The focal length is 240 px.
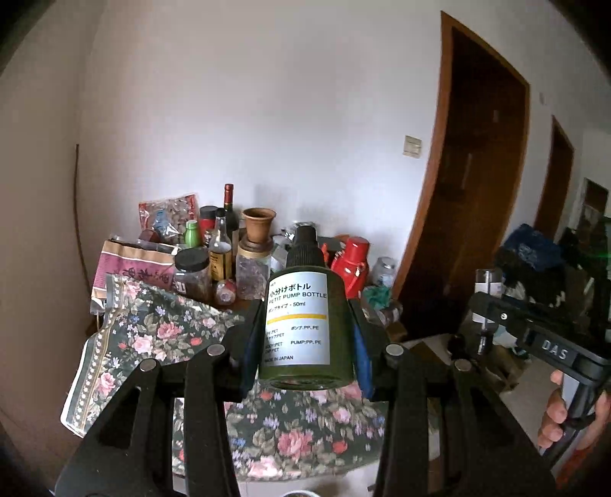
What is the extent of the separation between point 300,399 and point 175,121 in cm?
88.2

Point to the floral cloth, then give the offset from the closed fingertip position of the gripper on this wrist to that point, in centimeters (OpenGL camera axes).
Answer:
[153, 329], offset (-35.9, -16.0, -31.3)

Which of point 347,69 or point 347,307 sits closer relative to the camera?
point 347,307

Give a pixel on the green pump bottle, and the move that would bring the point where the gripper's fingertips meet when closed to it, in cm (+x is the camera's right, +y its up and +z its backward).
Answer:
[306, 329], offset (0.0, 0.5, 4.8)

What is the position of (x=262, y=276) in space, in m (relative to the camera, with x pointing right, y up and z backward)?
(-0.116, -0.079, -0.622)

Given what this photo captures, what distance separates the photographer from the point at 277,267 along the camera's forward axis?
2.341 feet

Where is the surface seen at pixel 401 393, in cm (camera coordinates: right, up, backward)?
(2.8, -4.3, -5.5)

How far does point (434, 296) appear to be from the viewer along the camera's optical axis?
172.8cm

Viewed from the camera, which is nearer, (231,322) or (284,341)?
(284,341)

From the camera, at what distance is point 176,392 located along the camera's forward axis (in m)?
0.06

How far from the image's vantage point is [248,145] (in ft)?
2.41

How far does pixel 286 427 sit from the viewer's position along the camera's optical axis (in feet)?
1.04

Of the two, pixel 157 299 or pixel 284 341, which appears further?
pixel 157 299

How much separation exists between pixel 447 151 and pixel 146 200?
1953 millimetres

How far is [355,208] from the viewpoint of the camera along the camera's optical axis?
3.005 feet

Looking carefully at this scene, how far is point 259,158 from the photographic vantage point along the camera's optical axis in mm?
761

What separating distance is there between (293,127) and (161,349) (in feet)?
2.50

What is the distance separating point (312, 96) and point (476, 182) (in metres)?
1.34

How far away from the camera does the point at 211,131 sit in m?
0.68
